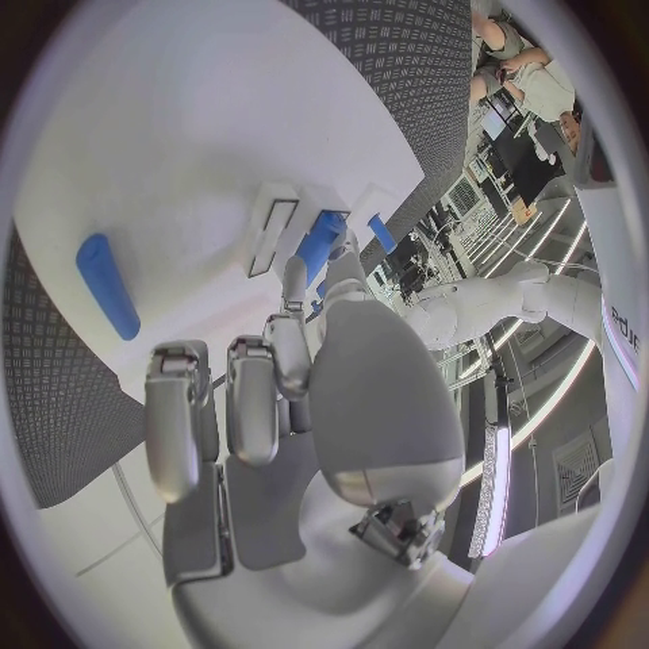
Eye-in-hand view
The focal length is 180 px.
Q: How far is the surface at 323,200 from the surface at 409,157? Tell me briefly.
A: The distance is about 135 mm.
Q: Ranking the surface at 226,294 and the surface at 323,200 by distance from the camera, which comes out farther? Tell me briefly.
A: Probably the surface at 226,294.
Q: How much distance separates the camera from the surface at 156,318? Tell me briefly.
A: 96 mm or so.
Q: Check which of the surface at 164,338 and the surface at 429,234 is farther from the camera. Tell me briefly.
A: The surface at 429,234, I'd say.
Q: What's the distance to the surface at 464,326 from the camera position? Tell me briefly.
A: The surface at 464,326 sits about 298 mm away.
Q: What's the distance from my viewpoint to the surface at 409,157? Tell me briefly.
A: That's 157 mm.
